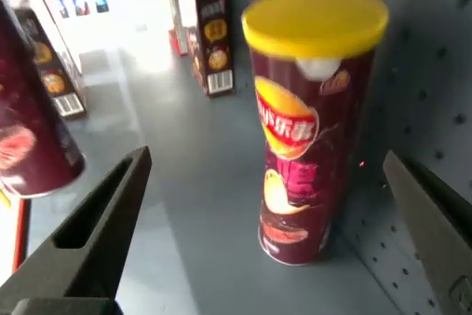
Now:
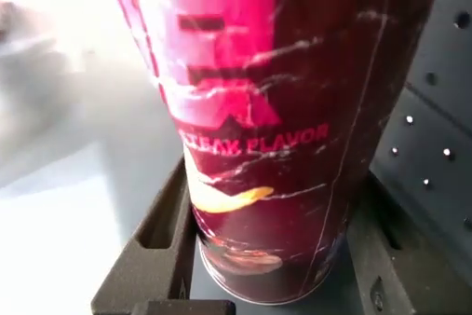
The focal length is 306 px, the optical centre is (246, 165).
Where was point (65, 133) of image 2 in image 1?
hidden
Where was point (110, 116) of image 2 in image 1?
[163, 173]
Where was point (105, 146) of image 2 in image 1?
[161, 194]
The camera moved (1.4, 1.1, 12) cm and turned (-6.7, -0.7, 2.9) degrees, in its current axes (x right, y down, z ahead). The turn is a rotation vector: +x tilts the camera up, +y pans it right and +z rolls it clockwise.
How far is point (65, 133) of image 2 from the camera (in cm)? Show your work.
Same point in image 1: hidden, so can't triangulate
Depth ≈ 23.5 cm
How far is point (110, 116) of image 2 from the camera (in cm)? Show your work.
Same point in image 1: (163, 173)
Lens distortion: small
With the camera's turn undone = (163, 173) rotated by (6.7, 0.7, -2.9) degrees = (166, 141)
Disparity in x = 166 - 110 = 56 px
Pixels from centre = 166 - 246 = -80 px
Depth = (focal length * move right - pixels from centre * move ahead) / disparity = (306 * 1.4 - (-80) * 12) / 56 = (428.4 - (-960)) / 56 = 1388.4 / 56 = 24.8 cm
